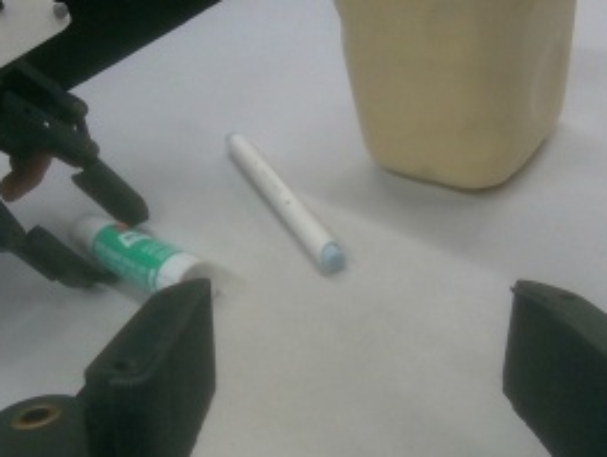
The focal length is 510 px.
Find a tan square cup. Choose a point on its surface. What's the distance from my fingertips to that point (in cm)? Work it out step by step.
Where the fingertips would meet: pixel (354, 307), depth ≈ 11.2 cm
Tan square cup: pixel (455, 86), depth ≈ 20.1 cm
Forward = object depth - fingertip depth = 20.1 - 11.2 = 8.9 cm
Right of the fingertips ≈ 4.8 cm
Down from the fingertips ≈ -8.3 cm
Total distance = sqrt(forward^2 + right^2 + down^2) = sqrt(8.9^2 + 4.8^2 + (-8.3)^2) = 13.1 cm
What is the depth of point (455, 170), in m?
0.234
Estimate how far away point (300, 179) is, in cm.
28.9
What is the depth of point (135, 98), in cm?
43.1
